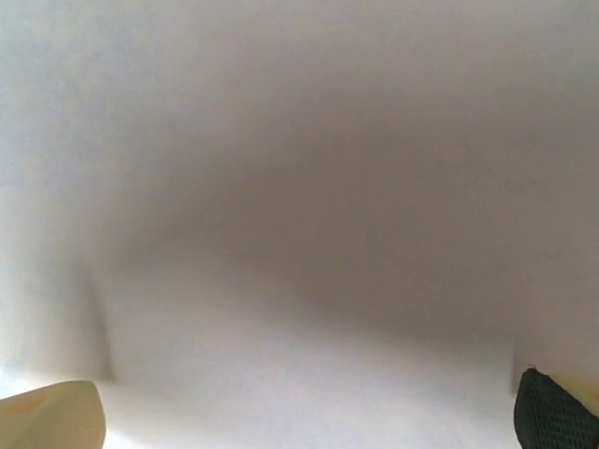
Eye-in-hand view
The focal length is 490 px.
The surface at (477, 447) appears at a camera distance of 0.104 meters.
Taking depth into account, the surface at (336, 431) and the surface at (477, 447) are 0.030 meters apart.
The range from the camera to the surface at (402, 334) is 0.097 meters.
